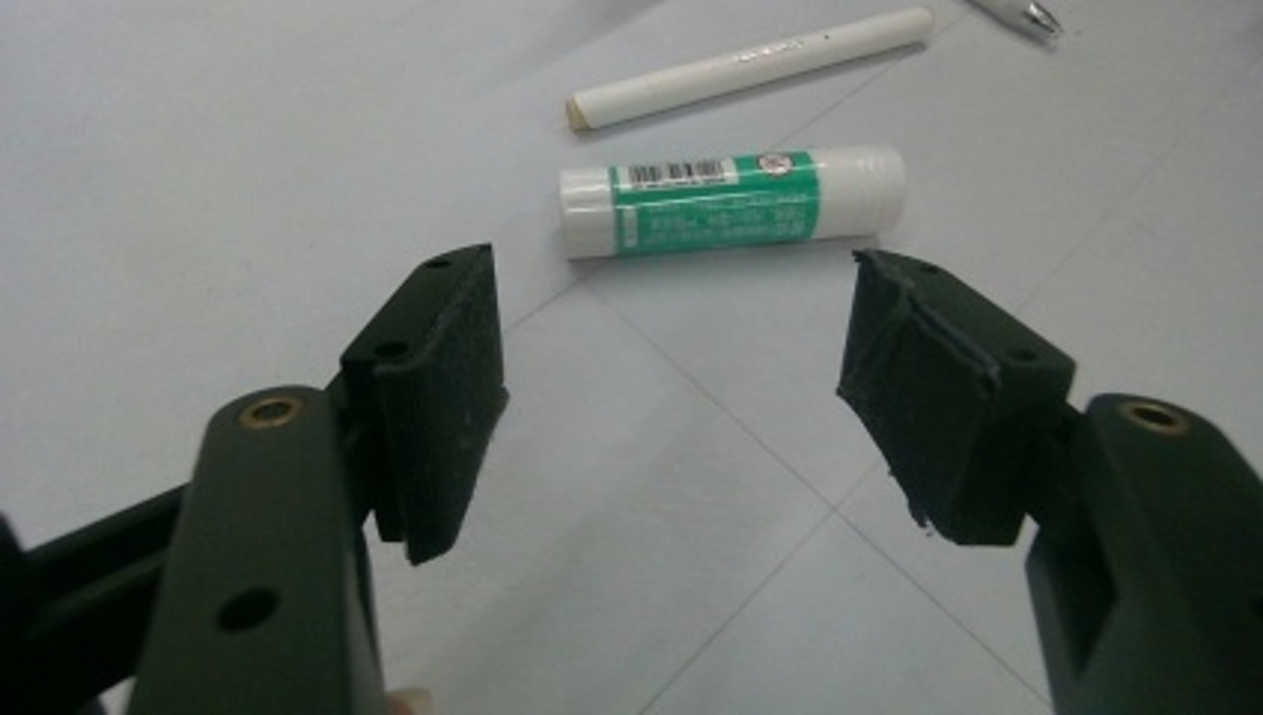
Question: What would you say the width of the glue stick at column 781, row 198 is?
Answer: In reality, the glue stick at column 781, row 198 is 24 mm wide.

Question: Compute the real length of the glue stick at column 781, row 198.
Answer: From one end to the other, the glue stick at column 781, row 198 is roughly 94 mm.

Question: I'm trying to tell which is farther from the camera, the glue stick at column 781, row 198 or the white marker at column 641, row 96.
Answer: Of the glue stick at column 781, row 198 and the white marker at column 641, row 96, the more distant from the viewpoint is the white marker.

